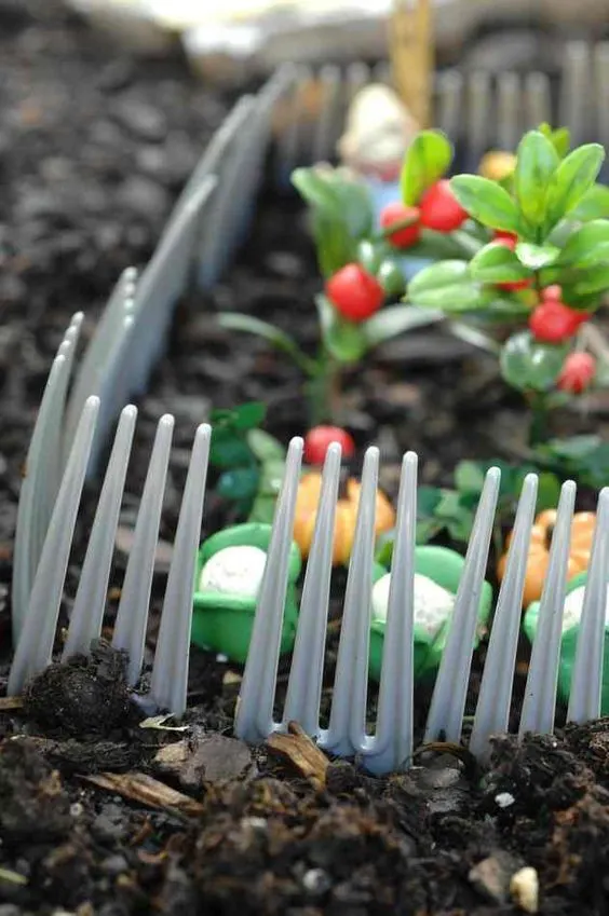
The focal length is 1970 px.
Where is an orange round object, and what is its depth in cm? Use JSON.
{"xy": [340, 518], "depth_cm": 33.0}
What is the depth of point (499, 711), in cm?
29.1
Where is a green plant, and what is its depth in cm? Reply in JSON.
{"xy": [361, 269], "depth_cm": 35.7}
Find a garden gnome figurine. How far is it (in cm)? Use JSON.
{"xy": [377, 133], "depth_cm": 40.8}
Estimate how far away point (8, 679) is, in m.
0.306
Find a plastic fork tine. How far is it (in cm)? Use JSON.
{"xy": [398, 638], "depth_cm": 28.6}
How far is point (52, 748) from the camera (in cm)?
28.9
